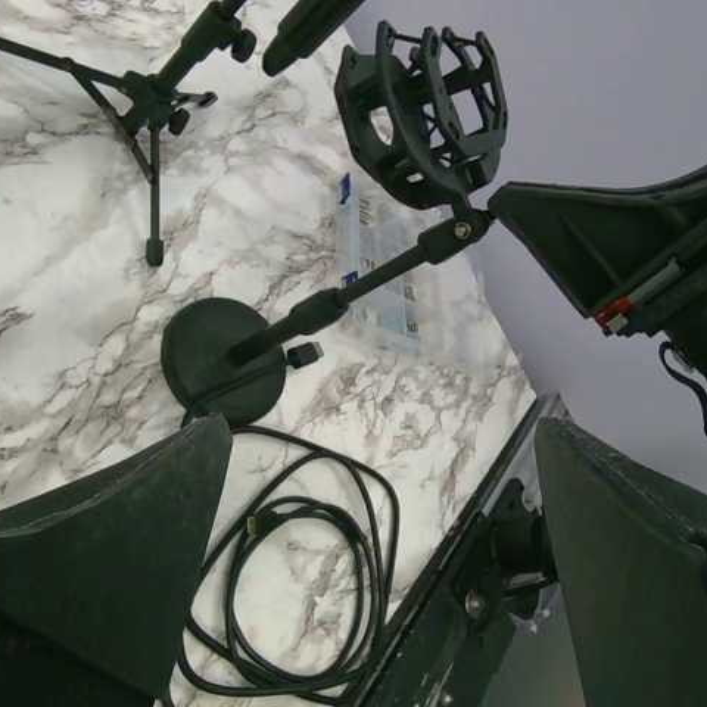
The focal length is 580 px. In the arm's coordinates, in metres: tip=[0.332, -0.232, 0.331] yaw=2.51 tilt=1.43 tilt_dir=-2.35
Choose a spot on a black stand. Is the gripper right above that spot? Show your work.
Black stand: pixel (156, 99)
Spot straight below the gripper: (18, 562)
Gap right in the image ~ -0.022 m (as if seen from straight overhead; perspective puts the point's pixel right of the landing spot)
Gap up in the image ~ 0.316 m
Image right, in the arm's axes = (cos(yaw), sin(yaw)) = (cos(2.51), sin(2.51)) = (-0.807, 0.590)
Image up, in the arm's axes = (-sin(yaw), cos(yaw)) = (-0.590, -0.807)
Move = gap right * image right + gap up * image up = -0.022 * (-0.807, 0.590) + 0.316 * (-0.590, -0.807) = (-0.169, -0.268) m
New position = tip + move = (0.332, -0.232) + (-0.169, -0.268) = (0.163, -0.500) m
Length of the move = sqrt((-0.169)**2 + (-0.268)**2) = 0.317 m
Lined up (within 0.02 m)? 0.317 >= 0.02, so no
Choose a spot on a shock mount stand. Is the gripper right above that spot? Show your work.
Shock mount stand: pixel (224, 361)
Spot straight below the gripper: (18, 562)
Gap right in the image ~ 0.096 m
Gap up in the image ~ 0.163 m
Image right, in the arm's axes = (cos(yaw), sin(yaw)) = (cos(2.51), sin(2.51)) = (-0.807, 0.590)
Image up, in the arm's axes = (-sin(yaw), cos(yaw)) = (-0.590, -0.807)
Move = gap right * image right + gap up * image up = 0.096 * (-0.807, 0.590) + 0.163 * (-0.590, -0.807) = (-0.174, -0.075) m
New position = tip + move = (0.332, -0.232) + (-0.174, -0.075) = (0.158, -0.307) m
Length of the move = sqrt((-0.174)**2 + (-0.075)**2) = 0.189 m
Lined up (within 0.02 m)? 0.189 >= 0.02, so no
